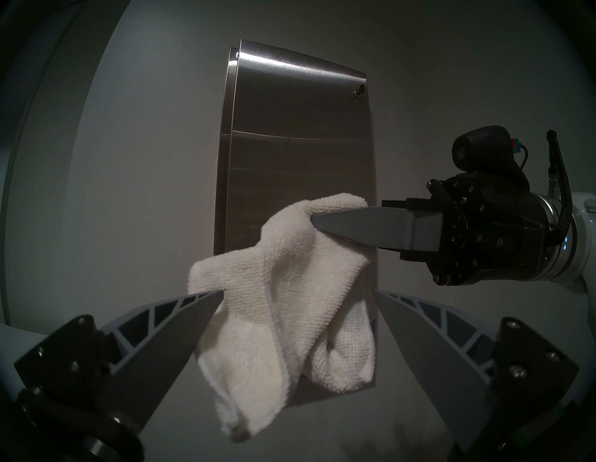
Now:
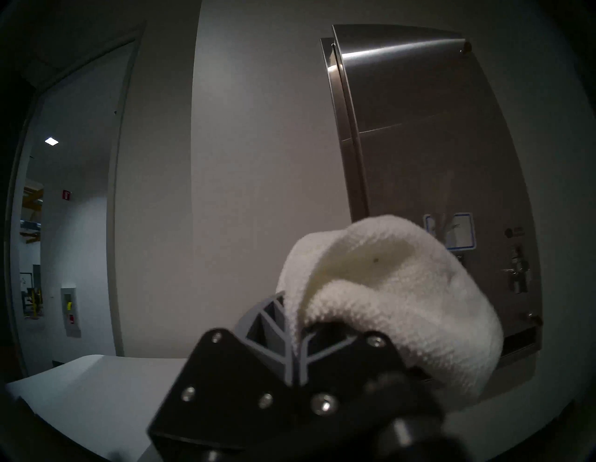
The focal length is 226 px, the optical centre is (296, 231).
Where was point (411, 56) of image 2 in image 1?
[302, 89]
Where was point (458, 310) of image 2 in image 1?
moved
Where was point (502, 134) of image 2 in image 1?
[364, 175]
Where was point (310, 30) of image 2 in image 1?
[224, 38]
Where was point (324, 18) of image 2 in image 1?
[242, 28]
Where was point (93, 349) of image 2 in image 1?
out of view
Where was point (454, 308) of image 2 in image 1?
moved
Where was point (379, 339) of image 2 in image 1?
on the gripper
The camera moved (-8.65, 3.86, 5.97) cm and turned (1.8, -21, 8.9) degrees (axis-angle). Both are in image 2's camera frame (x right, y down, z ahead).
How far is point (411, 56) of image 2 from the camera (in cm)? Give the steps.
In image 1: (302, 89)
Lens distortion: too large to triangulate
Depth by eye ≈ 35.9 cm
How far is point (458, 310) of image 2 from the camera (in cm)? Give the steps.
In image 1: it moved, so can't triangulate
Depth by eye ≈ 7.9 cm
